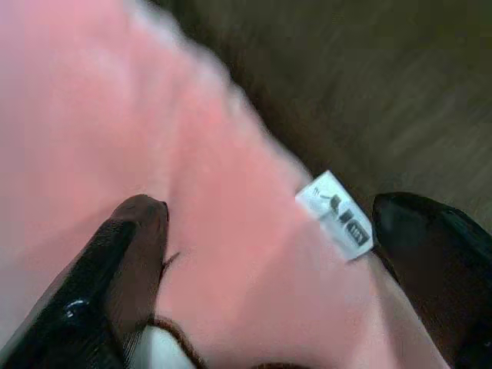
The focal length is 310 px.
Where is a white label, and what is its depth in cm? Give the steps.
Pixel: (336, 213)
Edge pixels: (311, 182), (367, 251)
Apparent size = sqrt((367 - 311)^2 + (251 - 182)^2) = 89 px
True size ≈ 3.0 cm
Distance from the camera = focal length * true size / apparent size = 310 * 3.0 / 89 = 10.4 cm
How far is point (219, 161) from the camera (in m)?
0.109
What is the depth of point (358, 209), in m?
0.110
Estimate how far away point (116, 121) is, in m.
0.109
